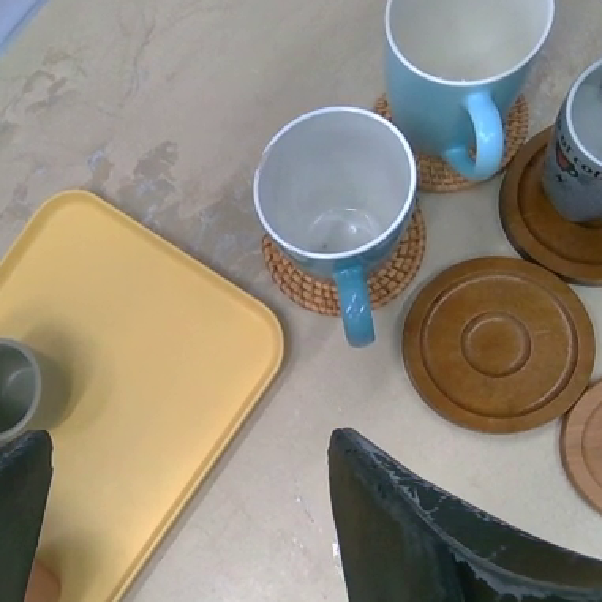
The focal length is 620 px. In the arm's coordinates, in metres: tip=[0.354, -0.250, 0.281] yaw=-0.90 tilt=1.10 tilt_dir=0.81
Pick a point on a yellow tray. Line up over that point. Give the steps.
Yellow tray: at (171, 354)
Spot straight below the gripper: (311, 478)
Gap right in the image ≈ -0.093 m
Gap up in the image ≈ 0.084 m
Image right, in the arm's axes = (cos(yaw), sin(yaw)) = (cos(-0.90), sin(-0.90)) = (0.622, -0.783)
Image up, in the arm's axes = (-sin(yaw), cos(yaw)) = (0.783, 0.622)
Move = gap right × image right + gap up × image up = -0.093 × (0.622, -0.783) + 0.084 × (0.783, 0.622) = (0.008, 0.125) m
Goal = tip + move = (0.354, -0.250) + (0.008, 0.125) = (0.362, -0.125) m
Distance to move = √(0.008² + 0.125²) = 0.125 m
Lined up to begin with (within 0.02 m)? 0.125 ≥ 0.02, so no
